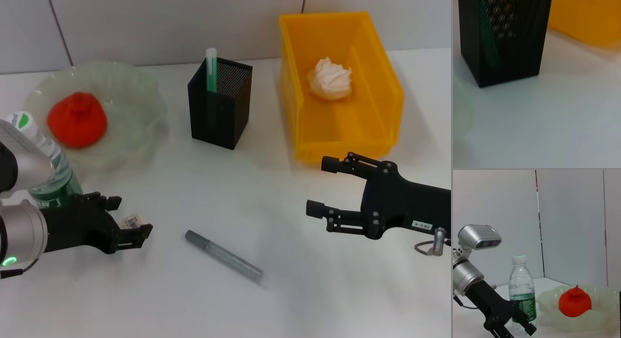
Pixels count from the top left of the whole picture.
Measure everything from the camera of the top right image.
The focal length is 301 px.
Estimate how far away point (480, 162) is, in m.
0.246
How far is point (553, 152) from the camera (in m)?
0.256
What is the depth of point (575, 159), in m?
0.252
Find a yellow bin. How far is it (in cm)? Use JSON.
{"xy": [598, 10], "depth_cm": 33.8}
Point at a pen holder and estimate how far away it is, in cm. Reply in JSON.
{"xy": [506, 34], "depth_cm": 28.0}
